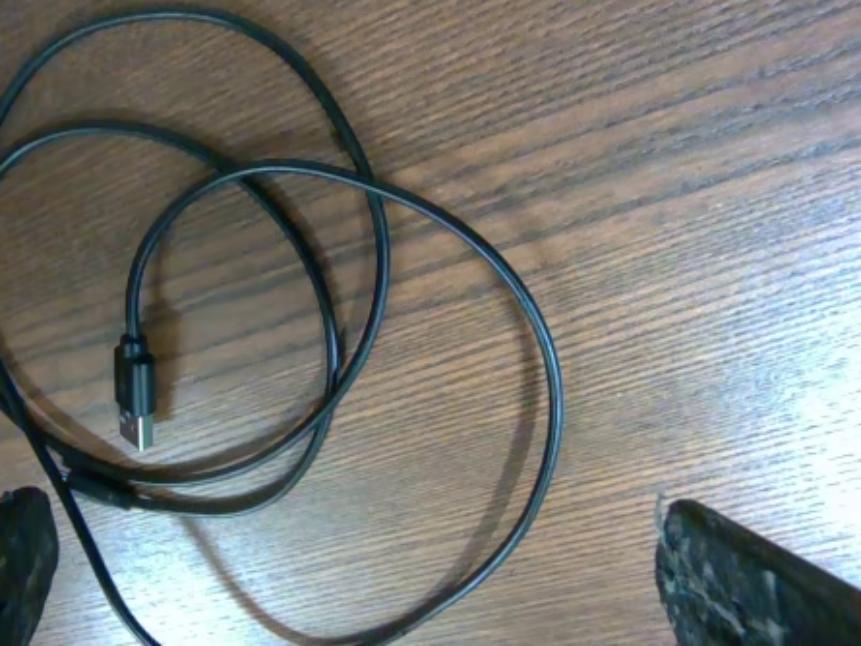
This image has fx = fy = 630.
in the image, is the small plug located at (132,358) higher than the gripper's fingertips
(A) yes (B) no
A
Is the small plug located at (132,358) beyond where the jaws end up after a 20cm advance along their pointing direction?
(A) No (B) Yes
A
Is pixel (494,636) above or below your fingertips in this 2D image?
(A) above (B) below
B
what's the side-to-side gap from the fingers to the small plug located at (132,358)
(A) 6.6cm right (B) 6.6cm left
B
